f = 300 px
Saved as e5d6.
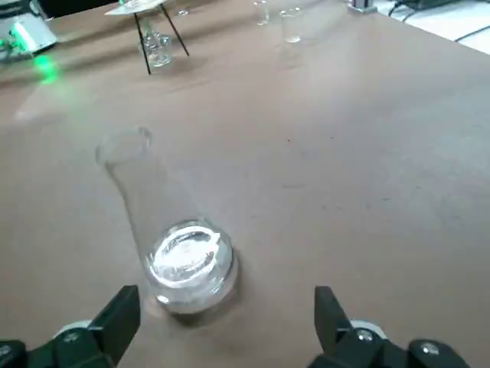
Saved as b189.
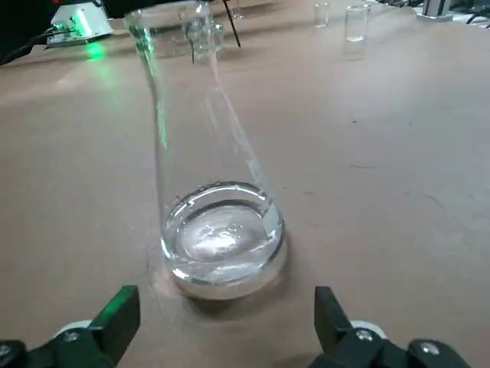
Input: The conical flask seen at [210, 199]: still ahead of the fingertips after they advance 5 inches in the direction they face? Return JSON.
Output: {"value": false}
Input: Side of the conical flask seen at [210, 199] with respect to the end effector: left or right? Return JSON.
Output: {"value": "left"}
